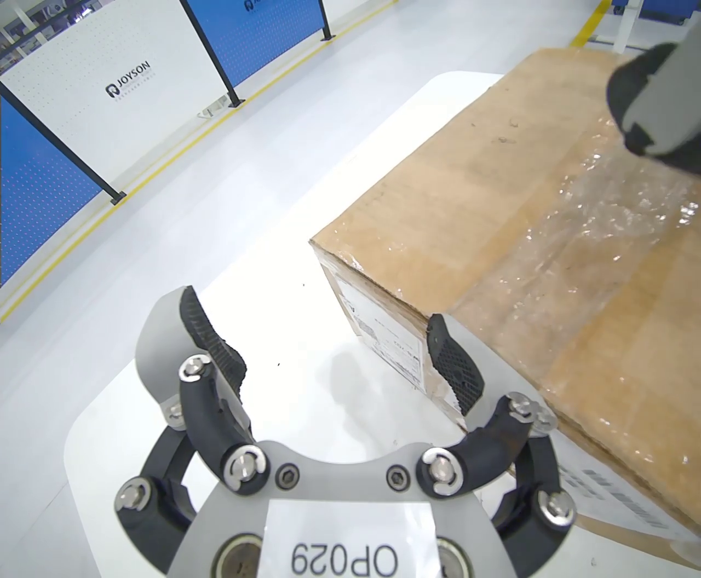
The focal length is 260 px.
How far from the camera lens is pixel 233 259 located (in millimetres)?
1385

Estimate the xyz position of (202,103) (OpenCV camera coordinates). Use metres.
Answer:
(-1.222, -1.715, 2.256)

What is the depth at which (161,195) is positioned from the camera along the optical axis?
1957mm

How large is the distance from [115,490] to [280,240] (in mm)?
376

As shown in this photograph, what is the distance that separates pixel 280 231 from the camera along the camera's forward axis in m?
0.422

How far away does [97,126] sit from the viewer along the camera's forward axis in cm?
181.0

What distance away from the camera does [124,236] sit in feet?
5.920

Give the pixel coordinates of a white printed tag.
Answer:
[341,540]

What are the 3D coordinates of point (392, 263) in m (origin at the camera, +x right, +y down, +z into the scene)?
(0.029, -0.017, 0.141)

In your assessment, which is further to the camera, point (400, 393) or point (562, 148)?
point (400, 393)

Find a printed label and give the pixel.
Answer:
(382, 334)

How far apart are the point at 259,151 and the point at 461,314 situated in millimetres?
2169

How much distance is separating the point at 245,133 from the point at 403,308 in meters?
2.527

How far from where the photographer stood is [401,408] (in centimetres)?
25.2

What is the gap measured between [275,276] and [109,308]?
1.647 metres

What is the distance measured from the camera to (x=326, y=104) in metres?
2.010

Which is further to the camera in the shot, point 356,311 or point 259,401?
point 259,401

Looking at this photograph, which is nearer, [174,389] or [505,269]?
[174,389]

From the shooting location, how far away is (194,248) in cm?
151.0
